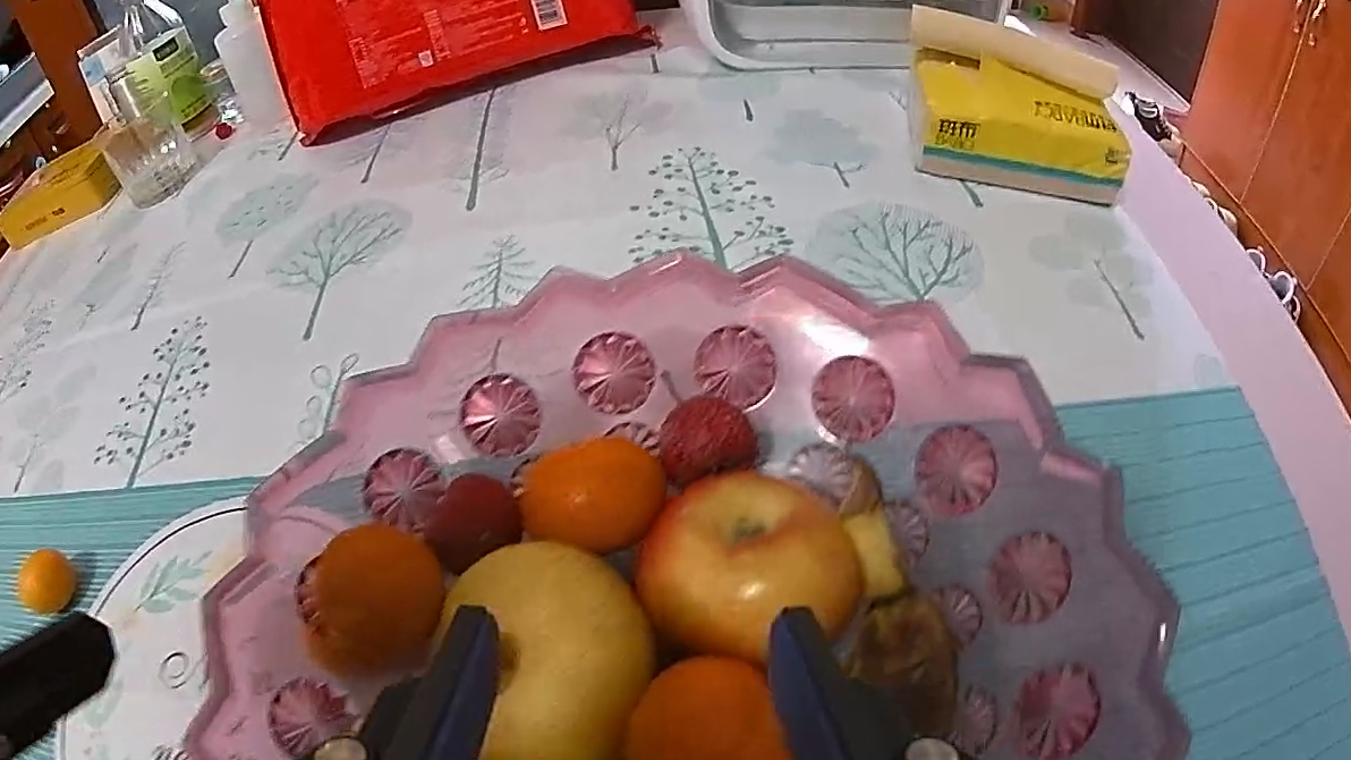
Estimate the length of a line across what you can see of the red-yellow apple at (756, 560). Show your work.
Actual size: about 5.9 cm
Endpoints: (647, 608), (844, 522)
Apparent size = sqrt((844 - 647)^2 + (608 - 522)^2) = 215 px
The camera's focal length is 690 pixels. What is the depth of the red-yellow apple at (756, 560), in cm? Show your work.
Depth = focal length * actual size / apparent size = 690 * 5.9 / 215 = 18.9 cm
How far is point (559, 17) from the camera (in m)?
0.460
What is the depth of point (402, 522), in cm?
22.3
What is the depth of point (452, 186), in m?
0.413
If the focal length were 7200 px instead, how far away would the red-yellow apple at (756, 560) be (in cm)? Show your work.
Depth = focal length * actual size / apparent size = 7200 * 5.9 / 215 = 197.6 cm
